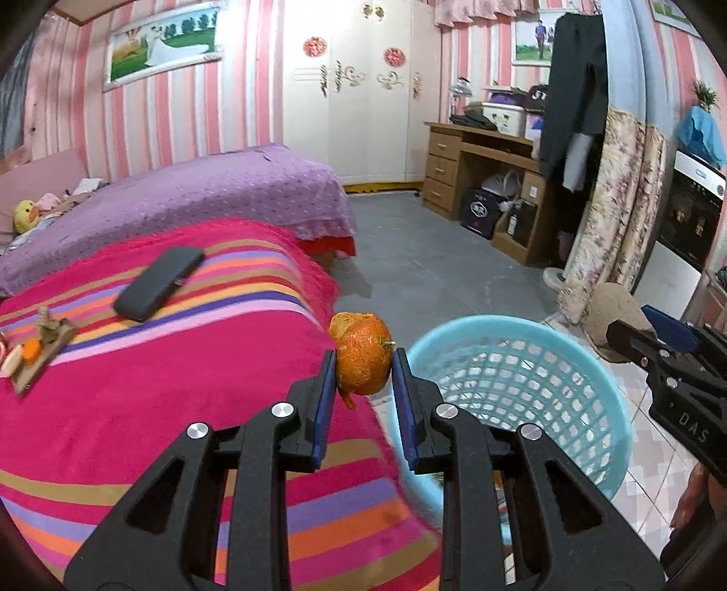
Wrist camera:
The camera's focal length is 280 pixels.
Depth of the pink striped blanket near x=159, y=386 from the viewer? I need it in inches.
7.5
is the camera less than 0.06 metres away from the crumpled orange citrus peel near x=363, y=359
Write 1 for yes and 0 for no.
0
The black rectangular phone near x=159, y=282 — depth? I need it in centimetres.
29.5
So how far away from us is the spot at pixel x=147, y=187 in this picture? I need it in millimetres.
1070
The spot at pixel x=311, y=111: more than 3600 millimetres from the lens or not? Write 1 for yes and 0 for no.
0
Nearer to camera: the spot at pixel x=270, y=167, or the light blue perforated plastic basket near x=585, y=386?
light blue perforated plastic basket near x=585, y=386
